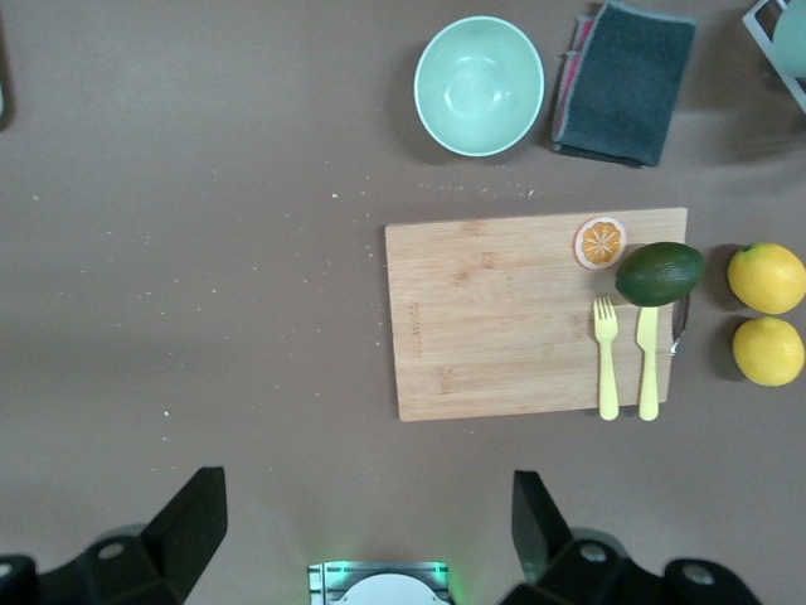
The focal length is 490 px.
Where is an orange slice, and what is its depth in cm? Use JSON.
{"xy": [600, 242], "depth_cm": 52.6}
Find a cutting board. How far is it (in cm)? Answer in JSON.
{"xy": [491, 295], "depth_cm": 54.5}
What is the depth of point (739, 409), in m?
0.613
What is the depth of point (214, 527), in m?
0.143
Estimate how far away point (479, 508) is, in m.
0.650
